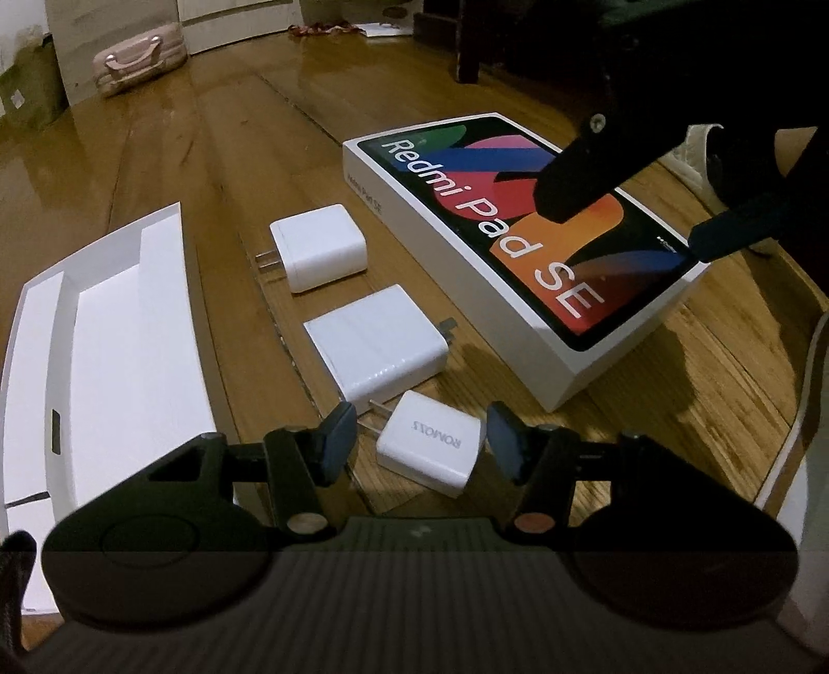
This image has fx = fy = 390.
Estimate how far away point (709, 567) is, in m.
0.039
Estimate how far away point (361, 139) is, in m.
0.296
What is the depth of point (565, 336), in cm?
17.6
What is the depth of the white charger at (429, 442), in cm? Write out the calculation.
Physical size ≈ 4.1 cm
Opposite edges: (385, 424), (475, 462)
Size in pixels = sqrt((475 - 385)^2 + (462 - 424)^2) = 98 px
Depth = focal length * physical size / size in pixels = 390 * 4.1 / 98 = 16.3 cm
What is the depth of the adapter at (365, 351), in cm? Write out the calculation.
Physical size ≈ 5.5 cm
Opposite edges: (329, 370), (428, 320)
Size in pixels = sqrt((428 - 329)^2 + (370 - 320)^2) = 111 px
Depth = focal length * physical size / size in pixels = 390 * 5.5 / 111 = 19.3 cm
